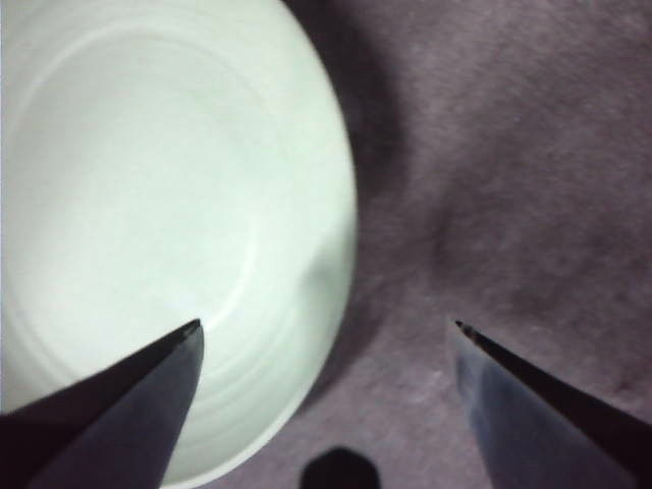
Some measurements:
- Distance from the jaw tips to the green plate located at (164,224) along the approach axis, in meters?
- 0.060 m ahead.
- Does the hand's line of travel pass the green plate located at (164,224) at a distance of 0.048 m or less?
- No.
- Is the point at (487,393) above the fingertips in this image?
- No.
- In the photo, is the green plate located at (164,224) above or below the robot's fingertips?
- The green plate located at (164,224) appears above the robot's fingertips in the photo.
